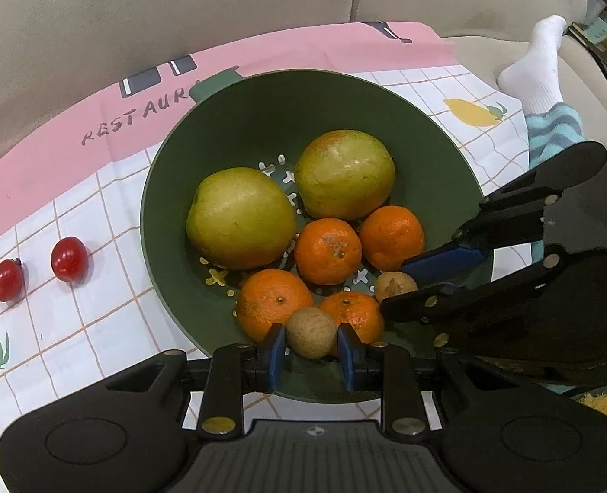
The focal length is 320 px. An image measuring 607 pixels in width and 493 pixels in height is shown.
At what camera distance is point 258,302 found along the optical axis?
0.587 ft

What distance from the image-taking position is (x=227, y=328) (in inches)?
6.88

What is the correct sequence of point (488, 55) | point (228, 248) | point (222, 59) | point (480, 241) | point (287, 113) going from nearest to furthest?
point (480, 241), point (228, 248), point (287, 113), point (222, 59), point (488, 55)

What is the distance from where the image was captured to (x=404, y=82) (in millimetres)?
326

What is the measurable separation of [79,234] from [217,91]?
0.154 m

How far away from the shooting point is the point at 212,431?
2.33 inches

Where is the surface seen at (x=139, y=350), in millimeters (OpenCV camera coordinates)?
(-110, 69, 189)

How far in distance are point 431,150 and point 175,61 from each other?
279mm

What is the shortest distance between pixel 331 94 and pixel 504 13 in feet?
1.948

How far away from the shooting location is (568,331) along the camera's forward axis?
71 millimetres

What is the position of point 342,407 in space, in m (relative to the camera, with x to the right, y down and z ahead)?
(0.026, 0.109, 0.198)

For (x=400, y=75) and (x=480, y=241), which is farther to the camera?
(x=400, y=75)

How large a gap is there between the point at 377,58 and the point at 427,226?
0.764 feet

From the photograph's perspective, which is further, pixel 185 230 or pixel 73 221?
pixel 73 221

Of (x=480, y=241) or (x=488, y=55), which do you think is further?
(x=488, y=55)

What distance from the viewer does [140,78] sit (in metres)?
0.278

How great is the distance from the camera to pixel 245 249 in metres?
0.179

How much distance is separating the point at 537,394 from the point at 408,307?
0.343 feet

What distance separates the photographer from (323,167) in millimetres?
198

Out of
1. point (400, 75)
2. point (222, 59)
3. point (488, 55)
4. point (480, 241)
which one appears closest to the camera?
point (480, 241)

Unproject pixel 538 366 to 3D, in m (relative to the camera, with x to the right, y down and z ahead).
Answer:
(0.074, 0.038, 0.077)

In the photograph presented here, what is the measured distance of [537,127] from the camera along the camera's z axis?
0.303m

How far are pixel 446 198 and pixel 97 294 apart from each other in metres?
0.254
